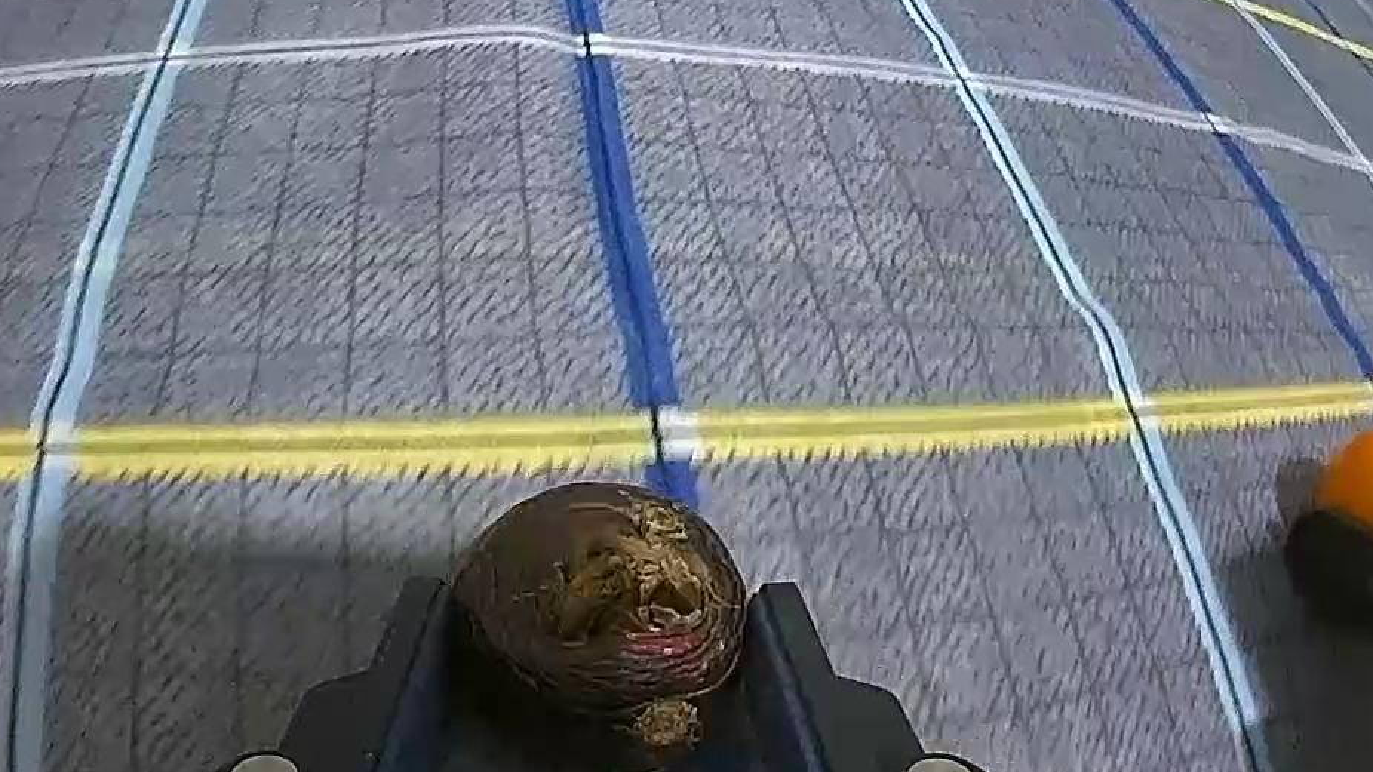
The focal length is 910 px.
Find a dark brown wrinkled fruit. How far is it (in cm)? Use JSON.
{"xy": [596, 597], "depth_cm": 10.1}
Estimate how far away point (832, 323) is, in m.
0.169
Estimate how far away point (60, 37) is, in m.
0.195
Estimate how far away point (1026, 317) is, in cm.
17.8
